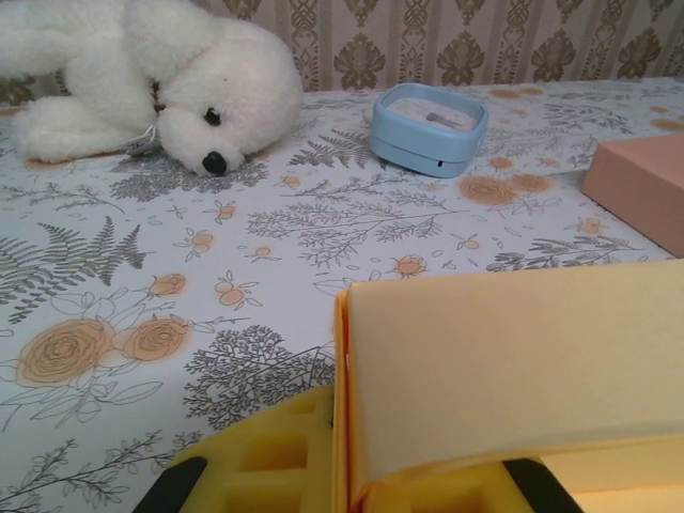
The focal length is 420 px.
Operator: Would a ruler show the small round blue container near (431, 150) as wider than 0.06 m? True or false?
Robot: true
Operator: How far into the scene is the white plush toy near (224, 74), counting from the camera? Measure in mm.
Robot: 291 mm
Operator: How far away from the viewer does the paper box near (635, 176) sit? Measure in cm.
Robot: 27.7 cm
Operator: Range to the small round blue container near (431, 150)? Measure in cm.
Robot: 32.3 cm
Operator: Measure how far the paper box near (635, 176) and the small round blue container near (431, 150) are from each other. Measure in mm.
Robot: 139 mm
